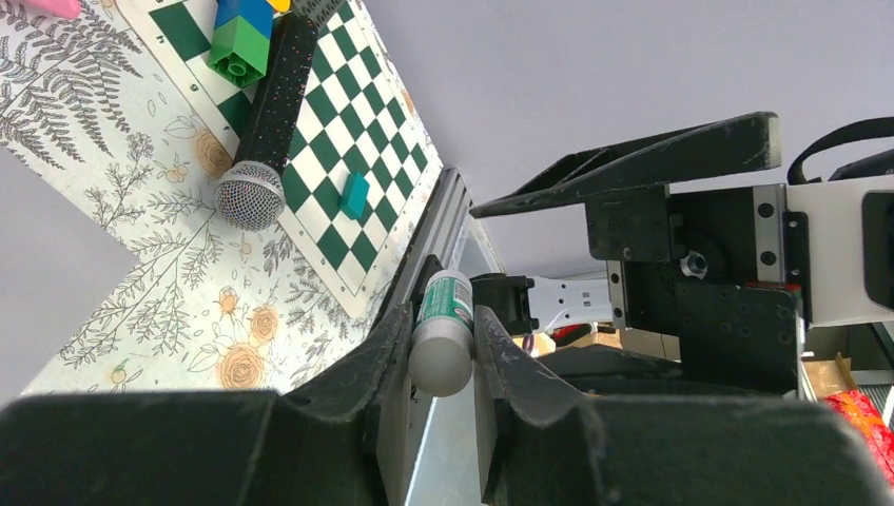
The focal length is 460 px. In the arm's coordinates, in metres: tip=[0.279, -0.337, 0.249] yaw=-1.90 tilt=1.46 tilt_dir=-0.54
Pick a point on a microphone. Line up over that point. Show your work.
Microphone: at (250, 190)
Spot straight below the gripper: (442, 314)
Offset right in the picture ≈ 0.050 m (as if seen from straight overhead; perspective puts the point's pixel left of the landing spot)
Offset up in the picture ≈ 0.142 m
Picture right, in the arm's axes = (cos(yaw), sin(yaw)) = (cos(-1.90), sin(-1.90)) = (-0.323, -0.946)
Picture up, in the arm's axes = (-sin(yaw), cos(yaw)) = (0.946, -0.323)
Move = offset right × picture right + offset up × picture up = 0.050 × (-0.323, -0.946) + 0.142 × (0.946, -0.323) = (0.118, -0.093) m
Target = tip + move = (0.279, -0.337) + (0.118, -0.093) = (0.397, -0.430) m
Distance to move = √(0.118² + (-0.093)²) = 0.150 m
Already lined up (within 0.02 m)? 0.150 ≥ 0.02, so no
